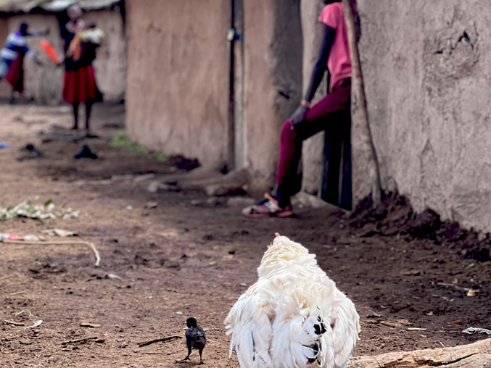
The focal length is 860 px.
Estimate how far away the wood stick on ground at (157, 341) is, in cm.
450.8
